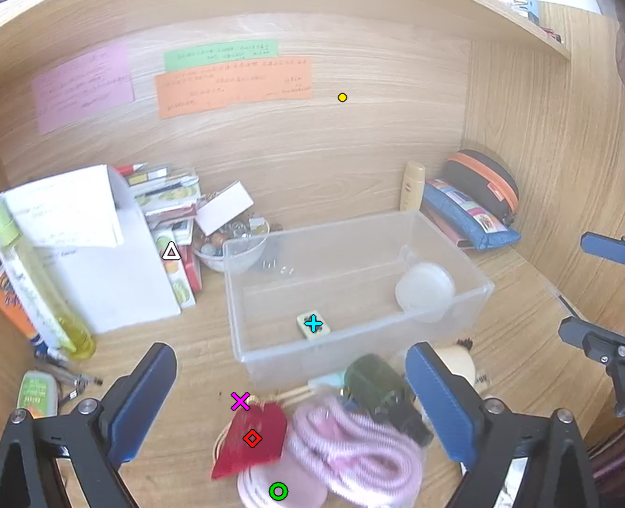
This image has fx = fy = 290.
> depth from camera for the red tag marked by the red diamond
around 163 mm
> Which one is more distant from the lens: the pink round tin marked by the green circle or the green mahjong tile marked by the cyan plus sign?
the green mahjong tile
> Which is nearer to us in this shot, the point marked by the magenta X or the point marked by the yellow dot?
the point marked by the magenta X
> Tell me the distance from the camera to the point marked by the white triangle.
around 291 mm
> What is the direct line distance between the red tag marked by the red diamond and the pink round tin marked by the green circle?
around 43 mm
